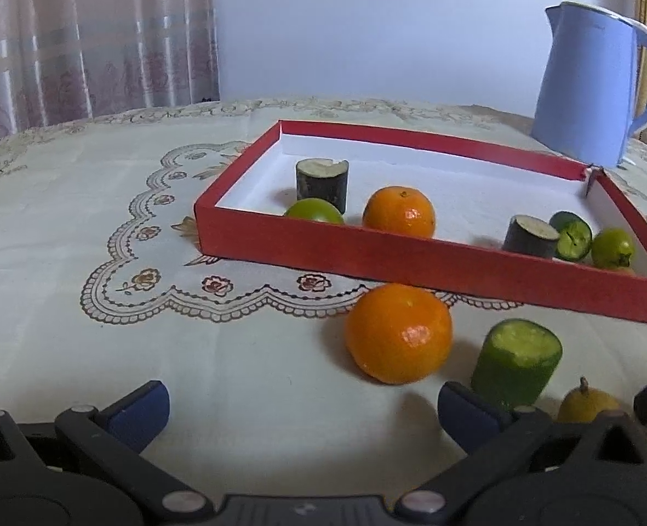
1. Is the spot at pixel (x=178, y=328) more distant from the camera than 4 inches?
Yes.
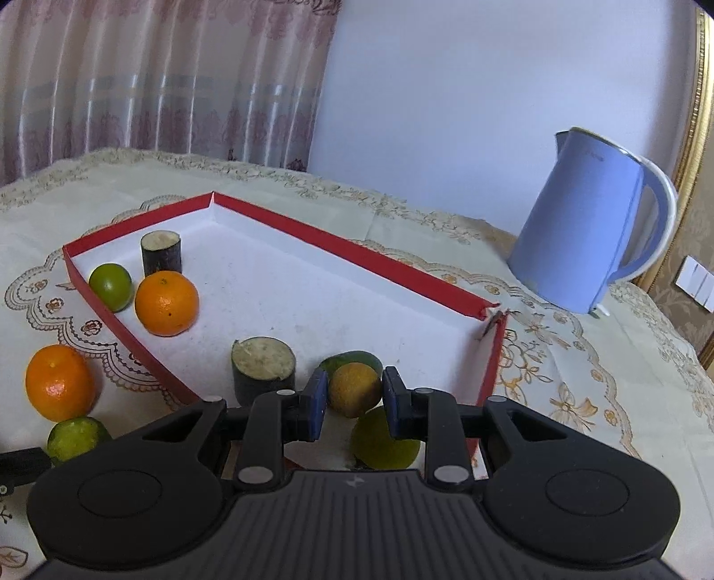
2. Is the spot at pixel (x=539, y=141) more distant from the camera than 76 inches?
No.
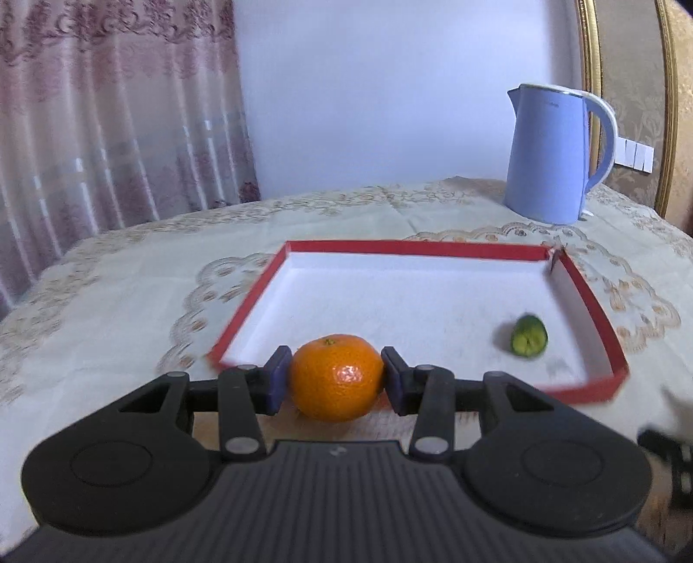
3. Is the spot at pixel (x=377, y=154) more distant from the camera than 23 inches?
Yes.
